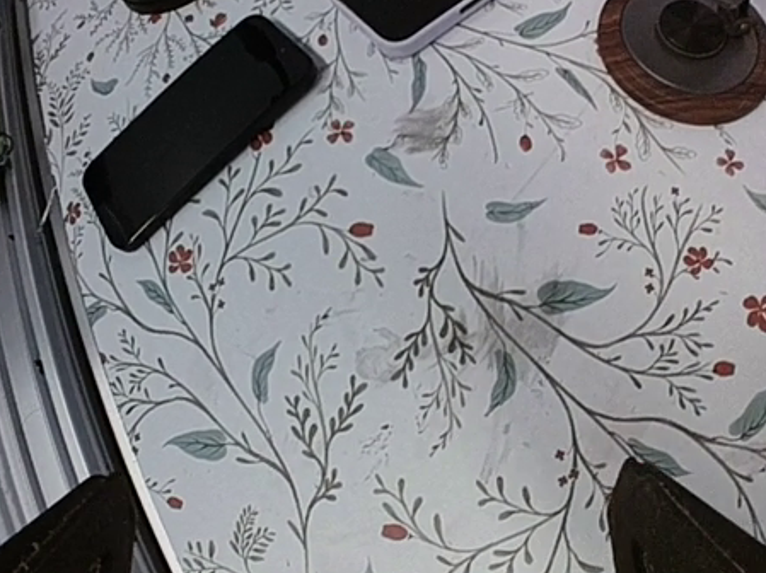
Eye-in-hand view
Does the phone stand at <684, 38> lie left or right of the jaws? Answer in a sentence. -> The phone stand at <684, 38> is positioned to the gripper's right.
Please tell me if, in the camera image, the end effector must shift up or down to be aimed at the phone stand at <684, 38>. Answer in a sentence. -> Per the wrist feed, pointing the jaws at the phone stand at <684, 38> needs a move up.
